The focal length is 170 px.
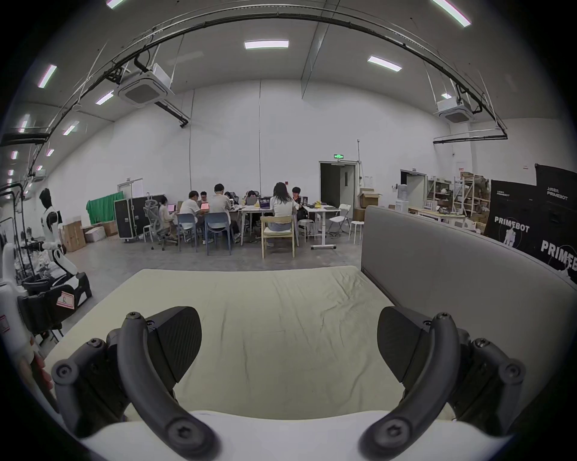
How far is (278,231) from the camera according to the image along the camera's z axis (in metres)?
2.903

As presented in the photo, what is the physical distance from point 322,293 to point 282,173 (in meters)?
5.347

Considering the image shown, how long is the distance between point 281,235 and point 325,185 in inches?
186.62

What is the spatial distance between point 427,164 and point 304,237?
25.231ft

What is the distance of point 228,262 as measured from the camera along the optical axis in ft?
8.862

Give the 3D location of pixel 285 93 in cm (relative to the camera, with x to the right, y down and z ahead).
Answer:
(-11.2, -513.1, 503.5)

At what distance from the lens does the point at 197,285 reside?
1.083 metres

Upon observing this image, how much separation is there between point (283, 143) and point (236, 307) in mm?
5827

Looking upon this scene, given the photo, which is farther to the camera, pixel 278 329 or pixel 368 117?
pixel 368 117

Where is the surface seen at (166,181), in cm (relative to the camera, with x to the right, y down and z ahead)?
(-466.5, -190.4, 533.9)

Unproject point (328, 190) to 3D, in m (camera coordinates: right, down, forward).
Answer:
(1.703, -1.702, 6.937)

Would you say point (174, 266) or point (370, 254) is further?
point (174, 266)

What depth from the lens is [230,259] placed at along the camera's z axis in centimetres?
287.3

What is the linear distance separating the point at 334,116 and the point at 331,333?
273.17 inches

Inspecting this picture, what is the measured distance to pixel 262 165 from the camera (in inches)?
221.76

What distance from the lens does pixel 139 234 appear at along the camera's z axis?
154.76 inches

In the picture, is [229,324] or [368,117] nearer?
[229,324]

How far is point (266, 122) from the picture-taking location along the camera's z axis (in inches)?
207.66

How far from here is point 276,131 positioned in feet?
17.701

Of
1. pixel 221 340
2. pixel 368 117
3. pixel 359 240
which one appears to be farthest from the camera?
pixel 368 117

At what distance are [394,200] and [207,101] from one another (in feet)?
28.394

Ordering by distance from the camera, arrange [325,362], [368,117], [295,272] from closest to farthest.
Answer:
[325,362]
[295,272]
[368,117]

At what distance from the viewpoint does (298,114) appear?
5302 millimetres
